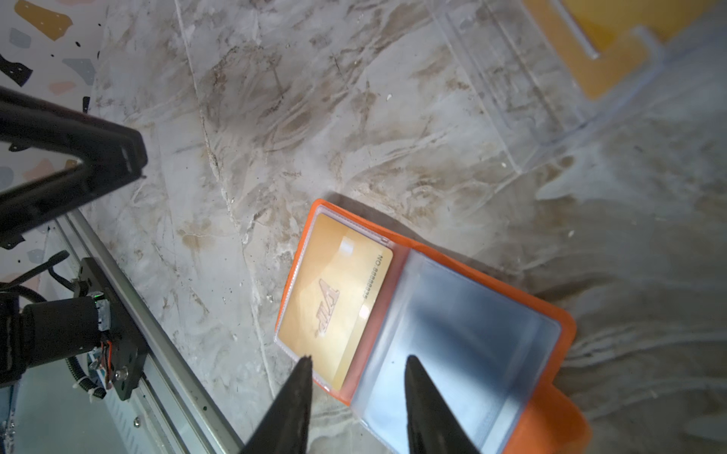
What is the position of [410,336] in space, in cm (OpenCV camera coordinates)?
(2.7, 5.6, 13.5)

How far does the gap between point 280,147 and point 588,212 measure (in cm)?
19.0

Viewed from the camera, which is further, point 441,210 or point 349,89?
point 349,89

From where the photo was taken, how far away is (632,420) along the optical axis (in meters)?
0.100

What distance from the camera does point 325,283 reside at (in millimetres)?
155

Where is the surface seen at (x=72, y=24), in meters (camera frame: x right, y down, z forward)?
(-0.457, -0.299, 0.405)

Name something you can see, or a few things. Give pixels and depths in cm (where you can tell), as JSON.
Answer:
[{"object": "acrylic stand", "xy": [523, 90]}, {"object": "gold credit card", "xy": [334, 299], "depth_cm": 15.2}]

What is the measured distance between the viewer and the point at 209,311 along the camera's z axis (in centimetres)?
23.1

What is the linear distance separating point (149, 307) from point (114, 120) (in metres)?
0.254

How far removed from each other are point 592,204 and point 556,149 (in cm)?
2.7

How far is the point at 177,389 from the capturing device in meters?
0.248

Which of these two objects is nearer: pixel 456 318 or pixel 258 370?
pixel 456 318

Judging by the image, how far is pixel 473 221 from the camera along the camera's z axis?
0.130 metres

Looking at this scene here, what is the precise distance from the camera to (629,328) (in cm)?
10.1

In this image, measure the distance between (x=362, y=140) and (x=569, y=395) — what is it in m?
0.158

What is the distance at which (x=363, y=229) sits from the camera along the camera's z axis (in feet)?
0.477

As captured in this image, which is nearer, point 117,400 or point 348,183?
point 348,183

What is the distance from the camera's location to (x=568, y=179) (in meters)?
0.113
